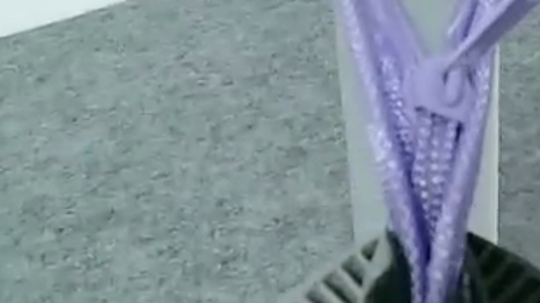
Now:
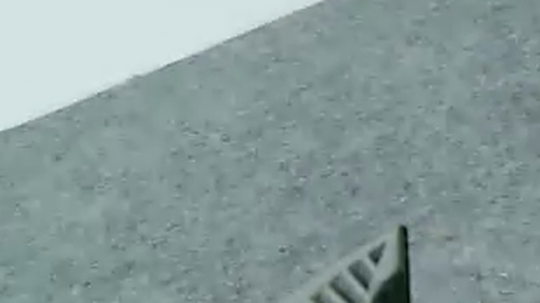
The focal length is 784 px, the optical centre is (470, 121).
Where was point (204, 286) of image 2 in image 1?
[187, 251]
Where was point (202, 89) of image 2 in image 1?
[207, 21]
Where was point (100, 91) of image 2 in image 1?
[96, 8]
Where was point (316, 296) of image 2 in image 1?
on the gripper
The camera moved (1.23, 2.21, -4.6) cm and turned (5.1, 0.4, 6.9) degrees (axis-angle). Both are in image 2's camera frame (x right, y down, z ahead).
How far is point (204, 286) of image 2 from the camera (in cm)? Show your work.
Same point in image 1: (187, 251)
Lens distortion: small
With the camera's turn undone = (187, 251) rotated by (-5.1, -0.4, -6.9) degrees = (197, 359)
Parallax in y = 359 − 286 = 73 px
Pixels from centre = 359 − 121 = 238 px
Depth = (focal length × move down − pixels from centre × move ahead) ÷ parallax = (784 × 2.21 − 238 × (-4.6)) ÷ 73 = (1732.64 − (-1094.8)) ÷ 73 = 2827.44 ÷ 73 = 38.7 cm
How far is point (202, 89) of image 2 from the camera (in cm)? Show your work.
Same point in image 1: (207, 21)
Lens distortion: small
With the camera's turn undone = (207, 21) rotated by (-5.1, -0.4, -6.9) degrees = (196, 123)
Parallax in y = 123 − 89 = 34 px
Pixels from centre = 123 − 121 = 2 px
Depth = (focal length × move down − pixels from centre × move ahead) ÷ parallax = (784 × 2.21 − 2 × (-4.6)) ÷ 34 = (1732.64 − (-9.2)) ÷ 34 = 1741.84 ÷ 34 = 51.2 cm
